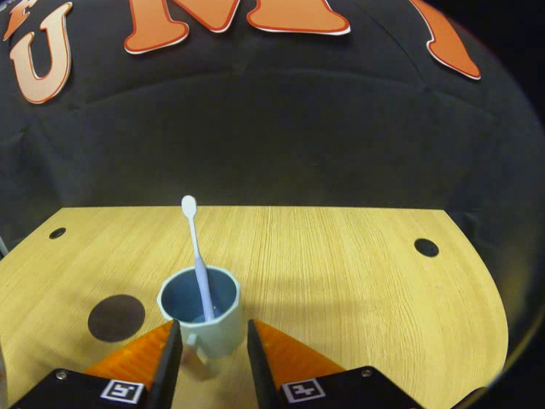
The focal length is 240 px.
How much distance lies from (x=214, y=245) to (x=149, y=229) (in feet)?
0.52

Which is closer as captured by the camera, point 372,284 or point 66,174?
point 372,284

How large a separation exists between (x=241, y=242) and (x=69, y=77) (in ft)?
1.80

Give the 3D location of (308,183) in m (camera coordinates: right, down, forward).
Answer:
(0.072, -0.046, 0.455)

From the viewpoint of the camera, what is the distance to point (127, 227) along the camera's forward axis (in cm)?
43.4

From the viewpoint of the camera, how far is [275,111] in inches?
14.45

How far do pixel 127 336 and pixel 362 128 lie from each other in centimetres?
49.8

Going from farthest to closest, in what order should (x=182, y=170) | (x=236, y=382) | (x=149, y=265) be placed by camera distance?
(x=182, y=170) > (x=149, y=265) > (x=236, y=382)

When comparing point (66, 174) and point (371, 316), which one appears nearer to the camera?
point (371, 316)

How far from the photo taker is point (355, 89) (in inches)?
12.81

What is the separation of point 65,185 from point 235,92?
529mm

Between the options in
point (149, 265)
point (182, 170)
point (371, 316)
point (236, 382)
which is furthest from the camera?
point (182, 170)

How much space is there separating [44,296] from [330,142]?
59.4cm

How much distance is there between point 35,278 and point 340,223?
616 mm

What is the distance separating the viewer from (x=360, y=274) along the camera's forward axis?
0.31 meters

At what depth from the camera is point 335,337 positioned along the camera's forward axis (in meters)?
0.22

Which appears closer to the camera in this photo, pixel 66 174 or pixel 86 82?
pixel 86 82

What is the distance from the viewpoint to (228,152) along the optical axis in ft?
1.39

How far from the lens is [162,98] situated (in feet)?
1.15

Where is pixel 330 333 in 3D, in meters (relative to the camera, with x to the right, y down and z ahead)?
(0.076, 0.157, 0.222)

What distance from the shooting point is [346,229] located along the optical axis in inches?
16.13

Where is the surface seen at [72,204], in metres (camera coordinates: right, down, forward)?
(-0.577, -0.013, 0.502)

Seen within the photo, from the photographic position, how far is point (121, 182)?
47.6 centimetres
